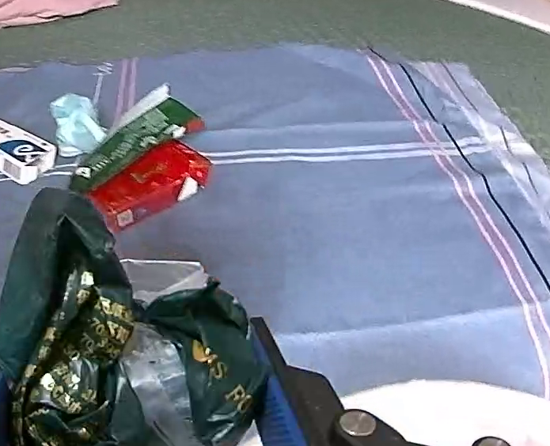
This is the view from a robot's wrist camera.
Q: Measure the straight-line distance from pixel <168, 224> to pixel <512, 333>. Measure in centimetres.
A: 28.6 cm
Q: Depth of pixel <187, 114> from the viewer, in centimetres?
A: 44.2 cm
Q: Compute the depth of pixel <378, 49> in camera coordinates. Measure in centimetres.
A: 70.7 cm
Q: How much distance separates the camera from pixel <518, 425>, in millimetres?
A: 221 mm
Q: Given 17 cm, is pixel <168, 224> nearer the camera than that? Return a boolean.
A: false
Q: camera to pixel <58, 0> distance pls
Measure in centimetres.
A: 81.0 cm
